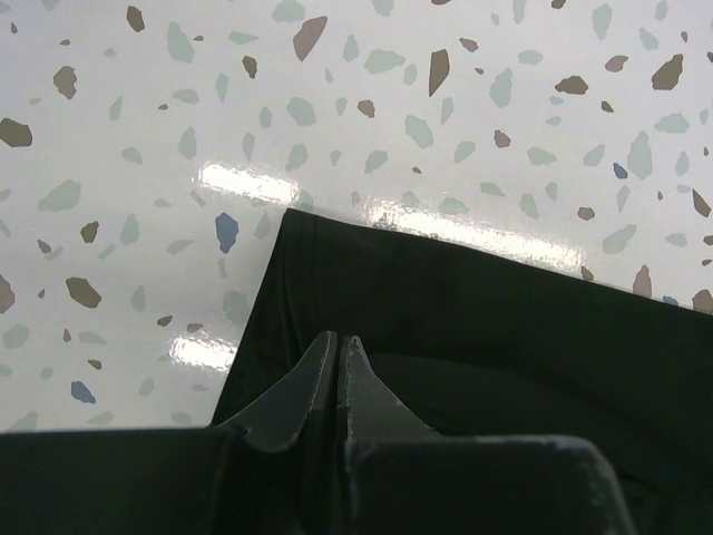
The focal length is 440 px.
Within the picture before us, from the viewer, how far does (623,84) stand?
249mm

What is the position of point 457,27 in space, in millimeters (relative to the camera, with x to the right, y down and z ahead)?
(53, -137, 242)

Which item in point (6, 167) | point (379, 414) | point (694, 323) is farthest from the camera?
point (694, 323)

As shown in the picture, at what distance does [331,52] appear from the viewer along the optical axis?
239 mm

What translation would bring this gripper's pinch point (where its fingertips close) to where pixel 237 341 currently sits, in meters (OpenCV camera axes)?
(-0.062, 0.015, 0.094)

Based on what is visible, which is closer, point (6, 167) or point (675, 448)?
point (6, 167)

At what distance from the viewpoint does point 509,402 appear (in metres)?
0.251

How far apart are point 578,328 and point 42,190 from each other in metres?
0.309

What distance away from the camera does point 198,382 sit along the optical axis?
24.2 cm

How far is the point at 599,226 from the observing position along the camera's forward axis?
25.2 centimetres

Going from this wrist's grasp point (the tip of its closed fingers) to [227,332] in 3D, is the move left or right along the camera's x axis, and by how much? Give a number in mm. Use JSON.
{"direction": "left", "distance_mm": 68}

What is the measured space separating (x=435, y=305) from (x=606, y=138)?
140 mm

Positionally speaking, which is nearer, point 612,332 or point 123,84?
point 123,84

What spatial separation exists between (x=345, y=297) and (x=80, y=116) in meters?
0.174

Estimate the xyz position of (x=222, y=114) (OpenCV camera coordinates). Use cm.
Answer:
(-7.7, -8.6, 23.6)

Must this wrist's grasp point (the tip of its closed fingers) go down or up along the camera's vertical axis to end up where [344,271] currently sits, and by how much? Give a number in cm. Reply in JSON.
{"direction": "up", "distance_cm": 2.4}

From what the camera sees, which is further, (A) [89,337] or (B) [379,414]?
(A) [89,337]

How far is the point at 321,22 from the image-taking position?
23.8cm

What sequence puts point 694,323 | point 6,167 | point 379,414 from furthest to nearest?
point 694,323 → point 6,167 → point 379,414

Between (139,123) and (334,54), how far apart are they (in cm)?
11.3

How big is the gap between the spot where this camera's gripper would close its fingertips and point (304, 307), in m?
0.097

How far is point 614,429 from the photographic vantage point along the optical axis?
0.837ft

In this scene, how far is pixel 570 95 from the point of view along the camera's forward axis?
0.248 meters

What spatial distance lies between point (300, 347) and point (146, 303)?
88mm

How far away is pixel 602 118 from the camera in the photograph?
249mm

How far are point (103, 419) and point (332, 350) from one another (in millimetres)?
187

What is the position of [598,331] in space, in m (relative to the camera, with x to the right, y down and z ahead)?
(0.138, 0.035, 0.252)
